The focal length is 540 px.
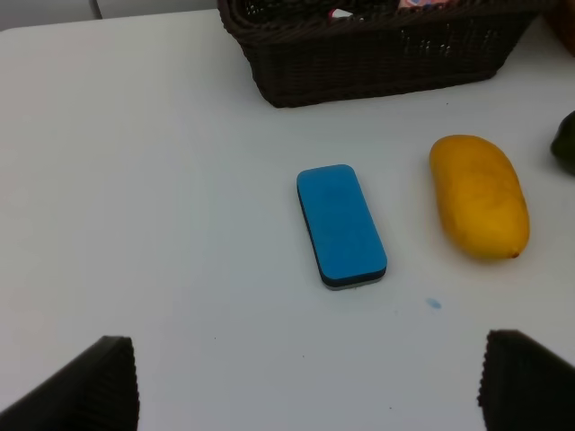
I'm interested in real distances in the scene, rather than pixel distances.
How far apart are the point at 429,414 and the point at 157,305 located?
0.659ft

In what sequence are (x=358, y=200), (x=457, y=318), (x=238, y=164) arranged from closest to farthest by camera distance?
(x=457, y=318), (x=358, y=200), (x=238, y=164)

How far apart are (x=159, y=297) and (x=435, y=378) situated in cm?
20.2

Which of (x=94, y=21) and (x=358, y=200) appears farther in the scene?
(x=94, y=21)

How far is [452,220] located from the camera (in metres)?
0.40

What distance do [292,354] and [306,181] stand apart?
0.14 meters

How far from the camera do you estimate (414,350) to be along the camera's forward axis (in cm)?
37.2

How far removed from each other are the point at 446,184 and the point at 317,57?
15.7 cm

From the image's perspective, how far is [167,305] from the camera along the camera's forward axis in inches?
15.77

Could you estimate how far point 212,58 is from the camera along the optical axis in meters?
0.56

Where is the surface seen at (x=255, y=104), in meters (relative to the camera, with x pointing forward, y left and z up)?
(0.522, 0.030, 0.104)

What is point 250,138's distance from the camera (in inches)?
19.56

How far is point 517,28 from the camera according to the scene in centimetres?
47.8

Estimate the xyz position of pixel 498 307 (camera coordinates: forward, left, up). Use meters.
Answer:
(0.389, -0.149, -0.067)

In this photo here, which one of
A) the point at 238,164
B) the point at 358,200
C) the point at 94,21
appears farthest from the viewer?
the point at 94,21

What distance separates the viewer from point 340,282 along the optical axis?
1.292ft

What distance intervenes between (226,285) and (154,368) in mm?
76

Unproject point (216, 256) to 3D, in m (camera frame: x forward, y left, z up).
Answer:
(0.424, 0.054, -0.034)

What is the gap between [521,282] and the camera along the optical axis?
0.40m

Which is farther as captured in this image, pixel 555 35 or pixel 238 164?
pixel 555 35

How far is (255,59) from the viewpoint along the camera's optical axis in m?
0.47

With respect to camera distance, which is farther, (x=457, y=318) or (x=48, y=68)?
(x=48, y=68)

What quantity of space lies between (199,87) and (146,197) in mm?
140
